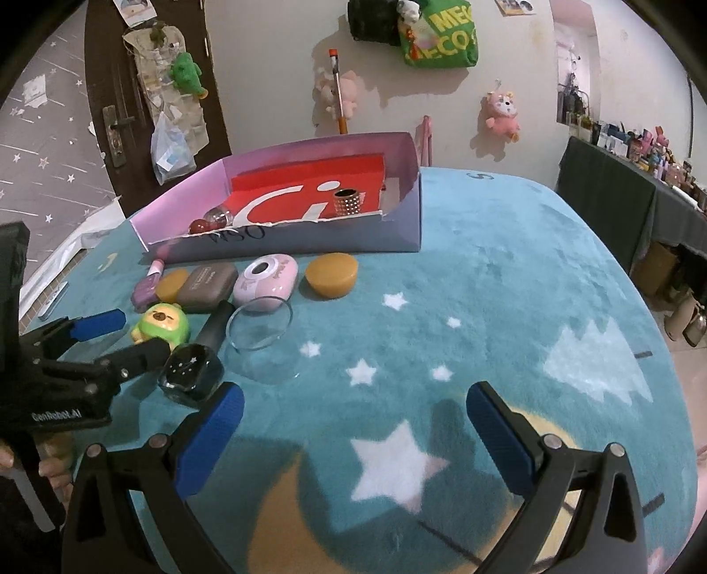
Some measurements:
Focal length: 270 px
Q: Quick sanity check: the point at (161, 142) more than 200 centimeters out from the camera? True or false?
A: false
Q: Q: distance between the point at (497, 270) and the point at (564, 398)?
A: 11.2 centimeters
Q: How far is the point at (230, 479) from where the picture was taken?
A: 10.3 centimeters
Q: From this vantage point, how far off is the point at (564, 398)?
A: 10.7 centimeters
Q: What's the as-the-crow-flies distance from the point at (505, 508) to the point at (135, 205)?
A: 119.2 centimeters
Q: How far off is the point at (505, 508) from whoever took this picture?
A: 7.8 centimeters
Q: Roughly how far is the point at (309, 355) from the point at (230, 479) in the actual scene?
A: 8.4 centimeters
